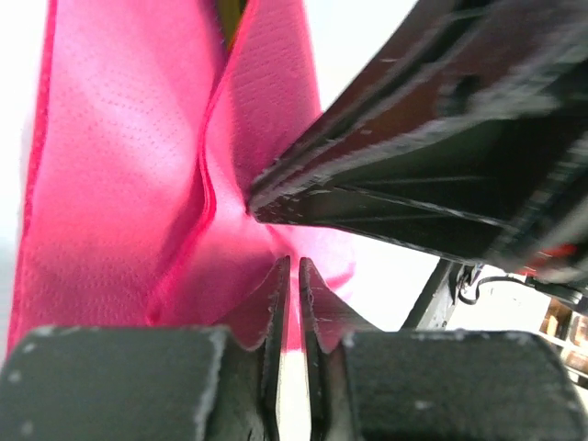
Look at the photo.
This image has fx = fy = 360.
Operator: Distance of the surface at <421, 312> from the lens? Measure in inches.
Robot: 15.1 inches.
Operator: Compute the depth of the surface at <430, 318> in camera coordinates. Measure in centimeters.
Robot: 40.7 centimeters.
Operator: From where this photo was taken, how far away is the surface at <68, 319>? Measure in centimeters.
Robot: 9.3 centimeters.
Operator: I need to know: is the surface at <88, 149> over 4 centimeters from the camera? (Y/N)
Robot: Y.
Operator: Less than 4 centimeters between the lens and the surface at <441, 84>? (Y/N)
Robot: N.
